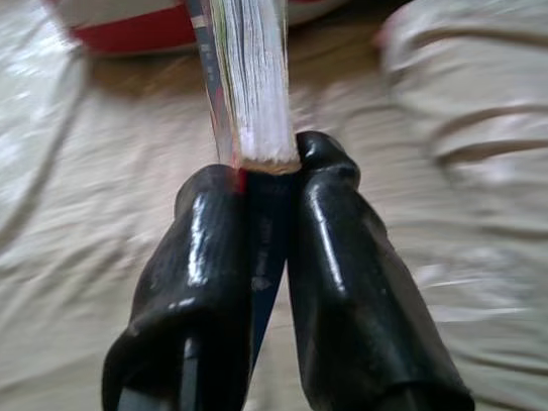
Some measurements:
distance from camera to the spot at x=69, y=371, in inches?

15.2 in from the camera.

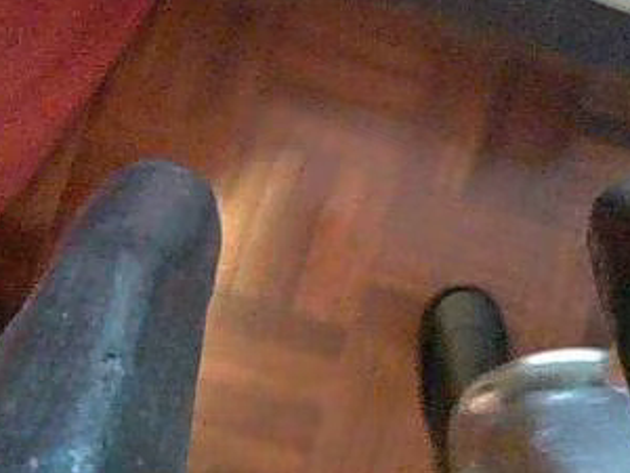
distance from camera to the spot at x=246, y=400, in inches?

26.9 in from the camera.

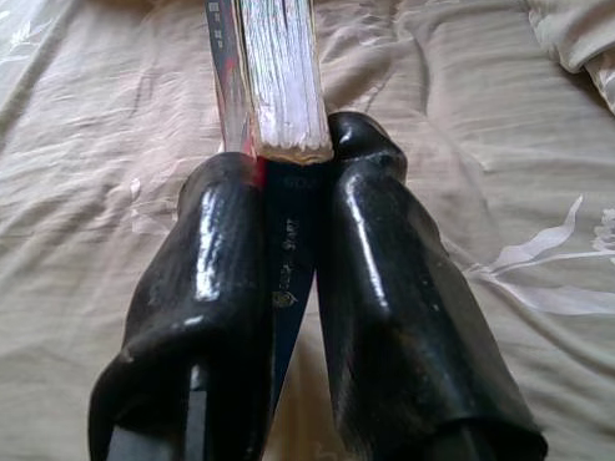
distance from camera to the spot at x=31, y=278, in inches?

14.8 in from the camera.

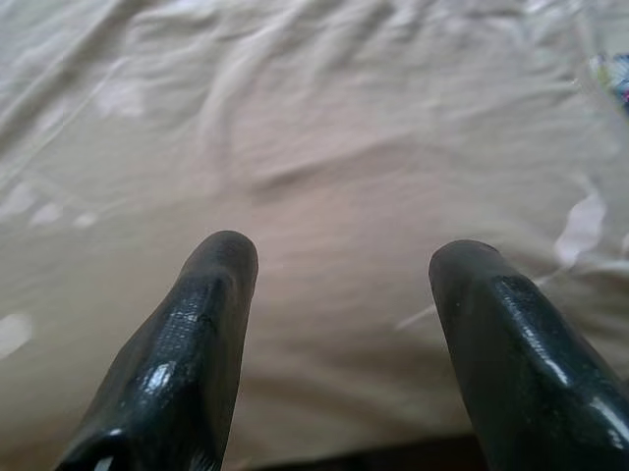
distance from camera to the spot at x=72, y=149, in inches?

9.4 in from the camera.

